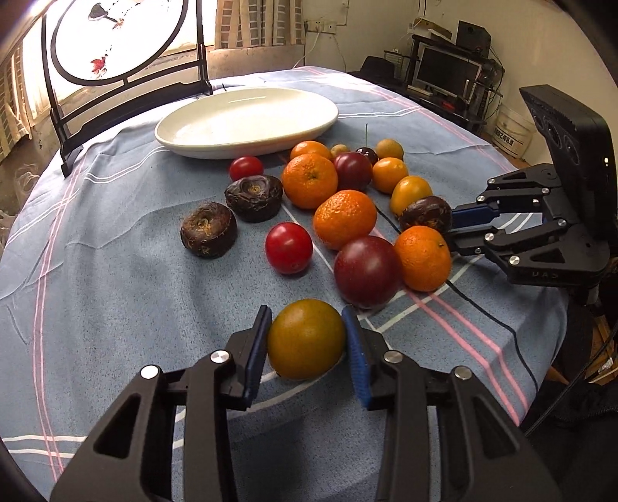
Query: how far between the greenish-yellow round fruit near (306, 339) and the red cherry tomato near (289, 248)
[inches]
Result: 2 inches
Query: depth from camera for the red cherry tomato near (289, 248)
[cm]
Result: 14 centimeters
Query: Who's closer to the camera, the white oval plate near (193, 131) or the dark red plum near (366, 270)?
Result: the dark red plum
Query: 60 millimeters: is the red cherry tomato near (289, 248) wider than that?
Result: no
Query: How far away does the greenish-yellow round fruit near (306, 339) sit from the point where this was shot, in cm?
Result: 9 centimeters
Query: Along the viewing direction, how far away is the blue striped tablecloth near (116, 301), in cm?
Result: 13 centimeters
